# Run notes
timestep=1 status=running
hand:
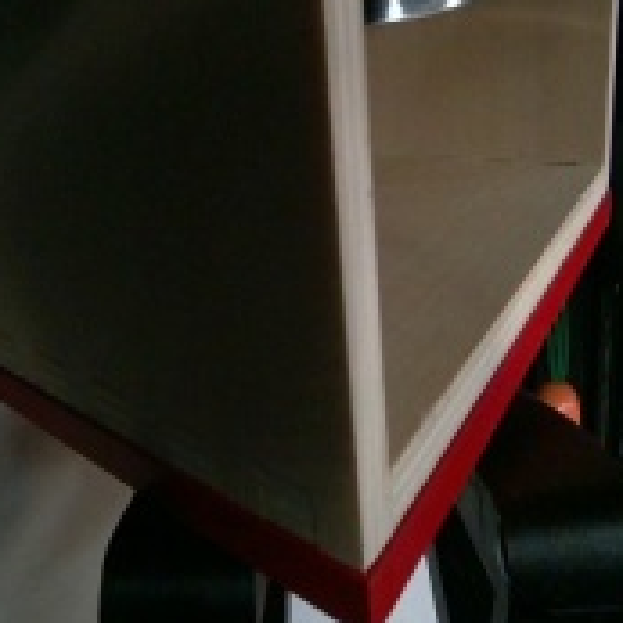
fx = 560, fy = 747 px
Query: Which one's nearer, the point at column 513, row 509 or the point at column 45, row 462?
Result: the point at column 513, row 509
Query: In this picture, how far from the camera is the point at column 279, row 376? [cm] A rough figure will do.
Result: approximately 6 cm
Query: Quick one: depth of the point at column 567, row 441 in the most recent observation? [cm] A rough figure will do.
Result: approximately 9 cm
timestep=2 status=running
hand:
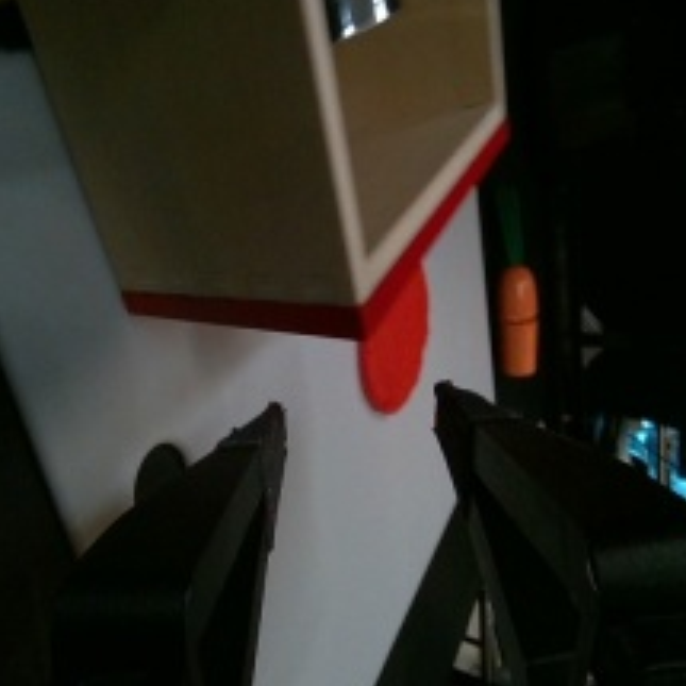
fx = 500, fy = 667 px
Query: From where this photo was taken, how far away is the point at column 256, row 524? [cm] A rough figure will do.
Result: approximately 12 cm
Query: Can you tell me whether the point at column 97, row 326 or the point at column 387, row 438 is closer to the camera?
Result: the point at column 97, row 326
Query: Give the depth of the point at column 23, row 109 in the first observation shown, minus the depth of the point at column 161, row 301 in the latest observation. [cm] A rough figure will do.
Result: -7 cm
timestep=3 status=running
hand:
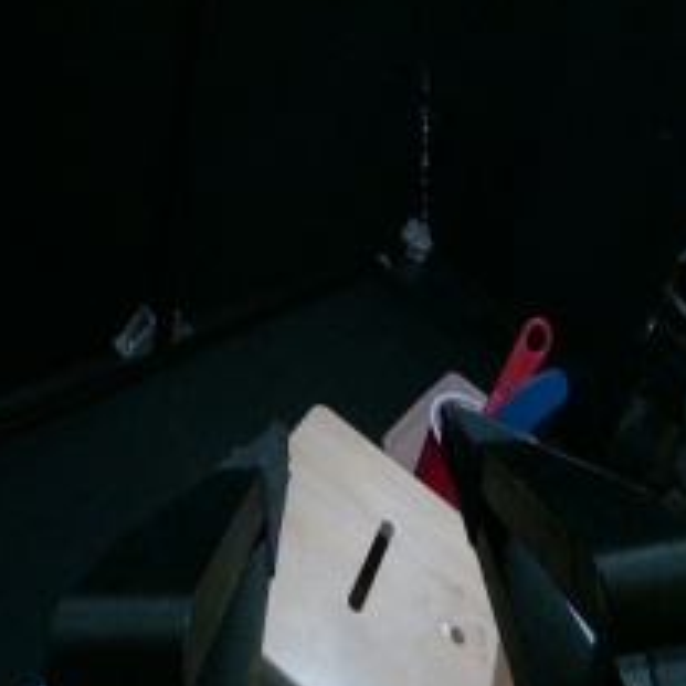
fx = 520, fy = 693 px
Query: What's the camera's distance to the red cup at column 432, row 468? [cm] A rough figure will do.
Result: approximately 37 cm
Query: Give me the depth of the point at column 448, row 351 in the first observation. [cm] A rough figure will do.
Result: approximately 8 cm
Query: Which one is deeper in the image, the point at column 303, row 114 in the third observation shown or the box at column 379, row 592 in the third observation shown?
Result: the point at column 303, row 114 in the third observation shown
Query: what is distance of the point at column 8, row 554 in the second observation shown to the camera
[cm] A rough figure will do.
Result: approximately 12 cm
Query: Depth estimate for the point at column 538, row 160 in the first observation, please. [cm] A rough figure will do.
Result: approximately 12 cm
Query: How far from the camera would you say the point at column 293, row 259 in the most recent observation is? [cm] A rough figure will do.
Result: approximately 57 cm
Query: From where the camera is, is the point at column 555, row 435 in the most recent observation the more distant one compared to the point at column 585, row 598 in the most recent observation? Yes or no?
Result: yes
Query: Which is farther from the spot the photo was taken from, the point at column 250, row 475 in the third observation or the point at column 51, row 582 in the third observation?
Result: the point at column 51, row 582 in the third observation
